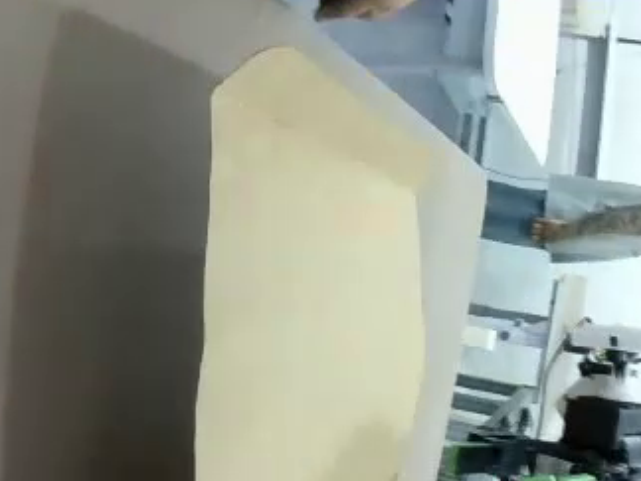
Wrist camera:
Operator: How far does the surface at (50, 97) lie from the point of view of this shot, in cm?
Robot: 24.3
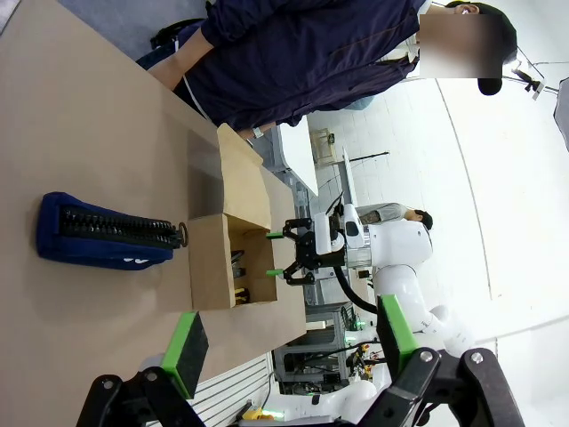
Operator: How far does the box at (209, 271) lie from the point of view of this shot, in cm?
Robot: 59.0
